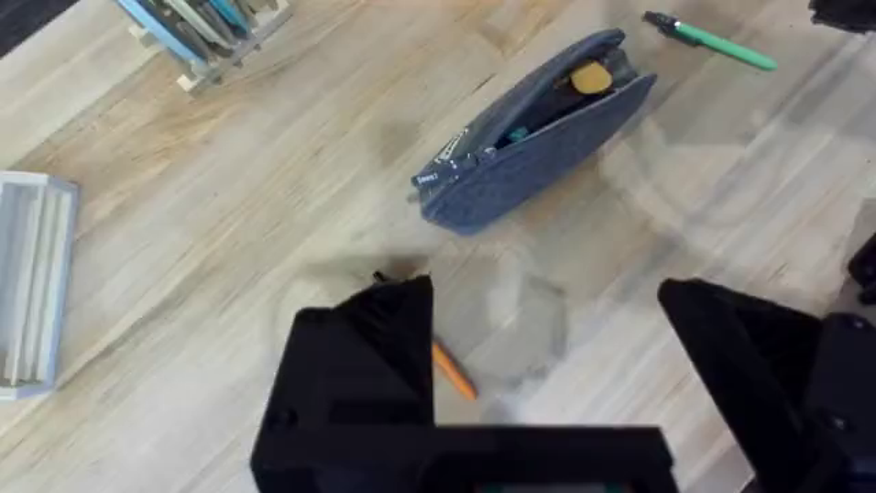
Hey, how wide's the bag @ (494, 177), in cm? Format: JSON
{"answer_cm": 8.9}
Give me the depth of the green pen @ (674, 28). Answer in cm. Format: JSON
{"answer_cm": 50.6}
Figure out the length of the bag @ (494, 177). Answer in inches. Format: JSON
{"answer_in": 9.5}
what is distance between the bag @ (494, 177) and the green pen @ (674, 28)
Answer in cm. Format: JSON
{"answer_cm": 27.8}
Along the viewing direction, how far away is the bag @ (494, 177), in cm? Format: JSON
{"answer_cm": 40.0}
